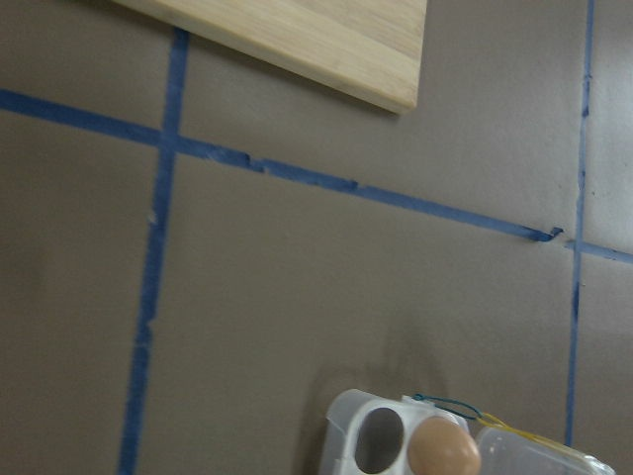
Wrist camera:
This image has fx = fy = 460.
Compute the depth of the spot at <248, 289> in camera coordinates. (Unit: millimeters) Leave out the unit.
289

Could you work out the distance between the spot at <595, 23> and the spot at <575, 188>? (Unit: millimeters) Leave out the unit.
186

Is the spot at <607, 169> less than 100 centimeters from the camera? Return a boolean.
True

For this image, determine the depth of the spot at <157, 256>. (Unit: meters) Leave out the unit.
0.262

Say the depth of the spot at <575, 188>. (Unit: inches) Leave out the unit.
18.1

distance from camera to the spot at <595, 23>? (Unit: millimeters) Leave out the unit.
488

